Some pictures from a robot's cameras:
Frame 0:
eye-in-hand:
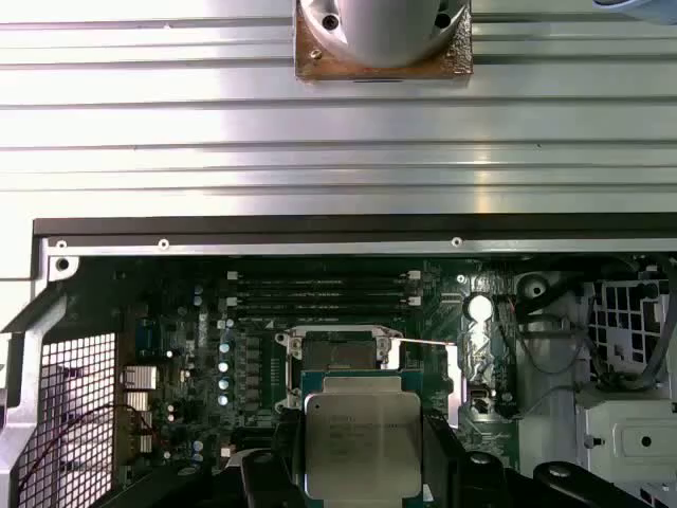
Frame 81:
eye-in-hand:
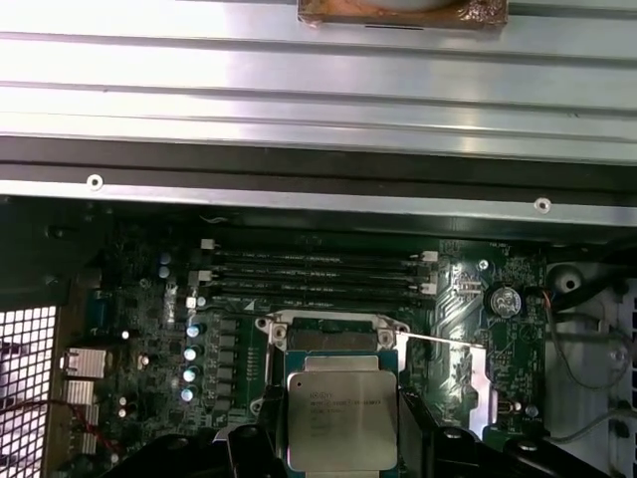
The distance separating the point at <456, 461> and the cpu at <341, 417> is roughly 5.5 centimetres.
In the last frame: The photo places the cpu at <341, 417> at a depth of 14.5 centimetres.
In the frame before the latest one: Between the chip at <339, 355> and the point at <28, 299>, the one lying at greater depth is the chip at <339, 355>.
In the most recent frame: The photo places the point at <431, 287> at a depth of 24.7 centimetres.
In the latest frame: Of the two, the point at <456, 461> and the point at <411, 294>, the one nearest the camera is the point at <456, 461>.
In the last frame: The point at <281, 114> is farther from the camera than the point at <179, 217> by 4.8 centimetres.
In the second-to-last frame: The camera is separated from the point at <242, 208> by 37.3 centimetres.
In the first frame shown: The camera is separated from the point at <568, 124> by 37.5 centimetres.
